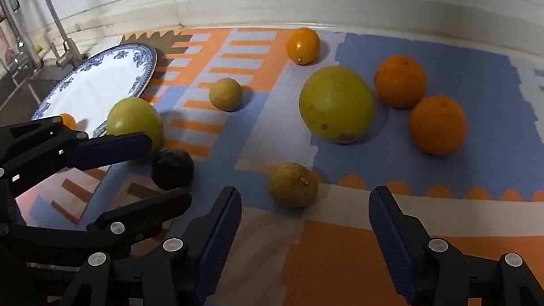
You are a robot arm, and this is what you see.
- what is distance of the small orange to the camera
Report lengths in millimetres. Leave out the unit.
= 243
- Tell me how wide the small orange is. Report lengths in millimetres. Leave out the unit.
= 32
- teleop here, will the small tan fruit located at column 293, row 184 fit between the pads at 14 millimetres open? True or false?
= false
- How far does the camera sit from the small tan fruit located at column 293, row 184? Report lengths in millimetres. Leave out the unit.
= 143
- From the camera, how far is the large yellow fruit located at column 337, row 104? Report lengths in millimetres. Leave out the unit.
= 161
